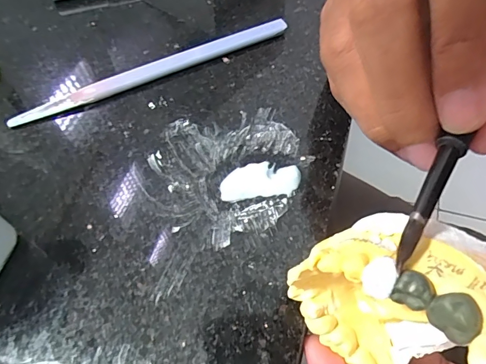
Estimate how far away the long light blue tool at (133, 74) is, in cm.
19.2
